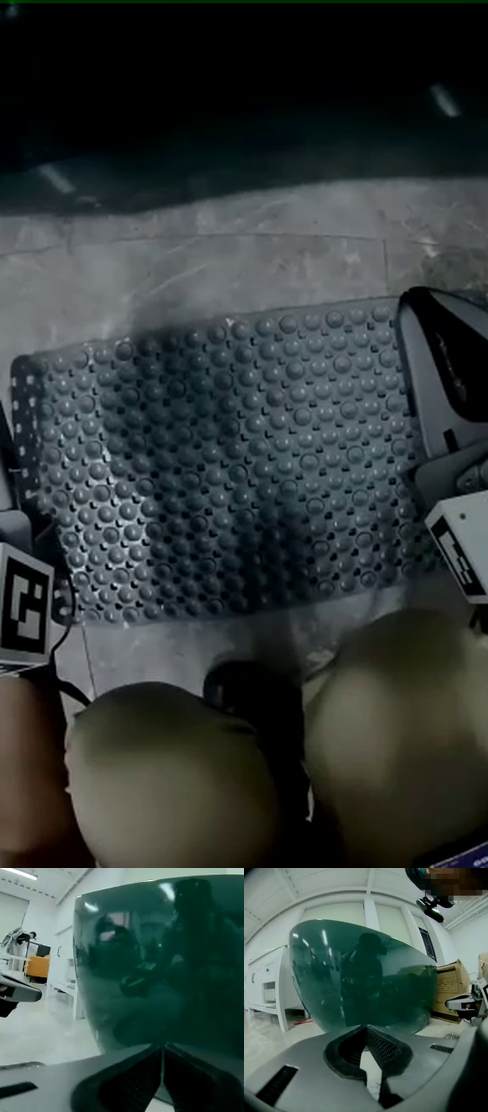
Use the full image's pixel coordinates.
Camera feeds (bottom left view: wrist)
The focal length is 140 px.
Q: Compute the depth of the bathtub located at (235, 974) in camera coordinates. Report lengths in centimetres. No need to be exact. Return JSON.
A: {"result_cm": 17}
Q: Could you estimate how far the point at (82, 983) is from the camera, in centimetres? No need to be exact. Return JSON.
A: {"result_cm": 46}
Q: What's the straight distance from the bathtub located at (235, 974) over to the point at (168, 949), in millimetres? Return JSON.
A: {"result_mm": 129}
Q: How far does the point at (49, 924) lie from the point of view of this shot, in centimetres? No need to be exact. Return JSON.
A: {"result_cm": 436}
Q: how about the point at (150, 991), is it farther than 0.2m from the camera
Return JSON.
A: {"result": true}
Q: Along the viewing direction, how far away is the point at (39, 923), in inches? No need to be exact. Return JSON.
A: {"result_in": 165}
